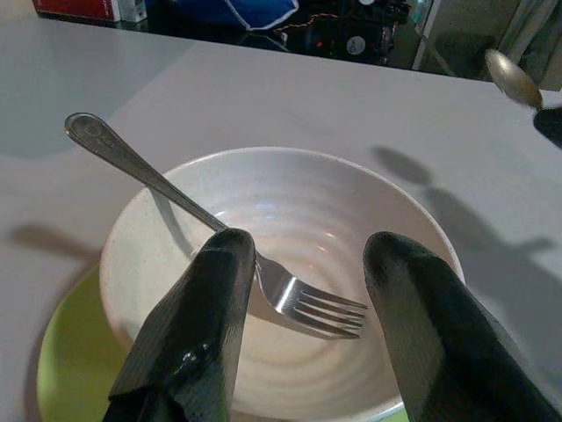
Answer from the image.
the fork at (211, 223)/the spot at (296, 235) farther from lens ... spot at (296, 235)
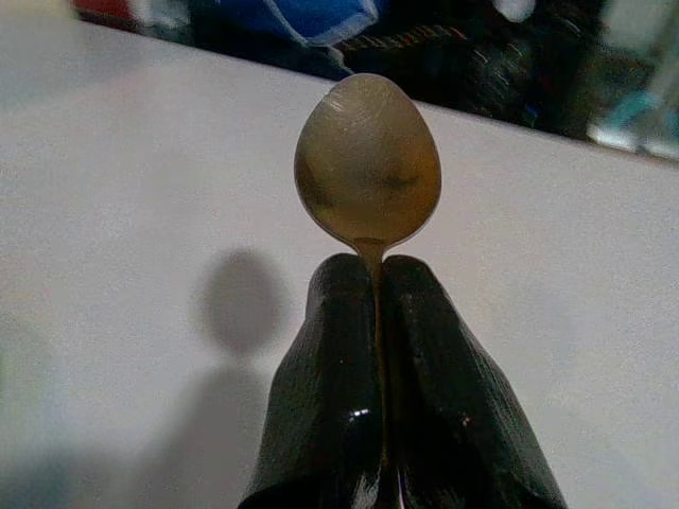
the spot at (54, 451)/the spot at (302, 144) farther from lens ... spot at (54, 451)
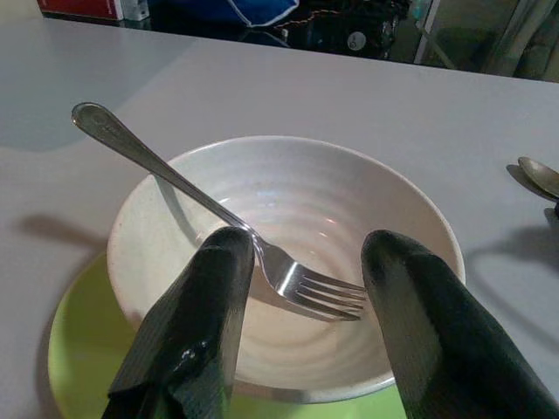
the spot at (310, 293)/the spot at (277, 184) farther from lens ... spot at (277, 184)
